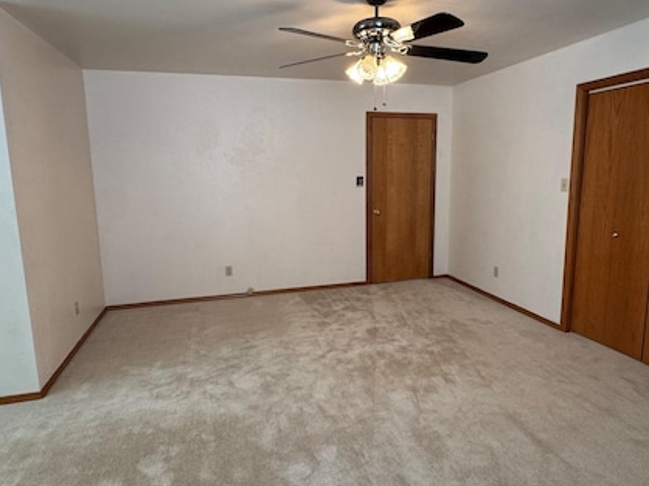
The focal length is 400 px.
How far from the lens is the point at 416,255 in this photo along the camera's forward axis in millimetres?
4920

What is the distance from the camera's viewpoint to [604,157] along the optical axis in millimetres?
2995

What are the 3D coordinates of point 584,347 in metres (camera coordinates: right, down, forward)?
(2.03, 0.80, 3.13)

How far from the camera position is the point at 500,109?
3.91 meters

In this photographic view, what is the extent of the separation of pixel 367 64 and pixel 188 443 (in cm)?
229

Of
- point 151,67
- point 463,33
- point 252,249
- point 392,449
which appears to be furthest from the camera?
point 252,249

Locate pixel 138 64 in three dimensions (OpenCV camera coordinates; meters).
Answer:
(-1.66, -1.61, 3.51)

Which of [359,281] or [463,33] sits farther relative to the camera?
[359,281]

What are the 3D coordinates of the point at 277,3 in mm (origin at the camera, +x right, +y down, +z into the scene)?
(-271, -1375, 2224)

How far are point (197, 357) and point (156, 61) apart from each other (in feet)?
8.29

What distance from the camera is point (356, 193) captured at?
4552 mm

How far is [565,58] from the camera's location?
3.14 metres

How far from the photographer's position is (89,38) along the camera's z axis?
2789mm

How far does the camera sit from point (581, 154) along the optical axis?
315cm

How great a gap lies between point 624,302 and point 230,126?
375 cm

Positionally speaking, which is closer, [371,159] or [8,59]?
[8,59]

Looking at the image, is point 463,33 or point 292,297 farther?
point 292,297

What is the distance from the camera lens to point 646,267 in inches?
110

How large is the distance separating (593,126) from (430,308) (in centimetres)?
209

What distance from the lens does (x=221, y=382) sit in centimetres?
271

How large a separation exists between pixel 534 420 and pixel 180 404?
206 cm

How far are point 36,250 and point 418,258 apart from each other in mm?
3830

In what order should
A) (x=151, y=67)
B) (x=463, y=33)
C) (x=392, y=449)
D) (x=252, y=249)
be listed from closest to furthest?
(x=392, y=449)
(x=463, y=33)
(x=151, y=67)
(x=252, y=249)
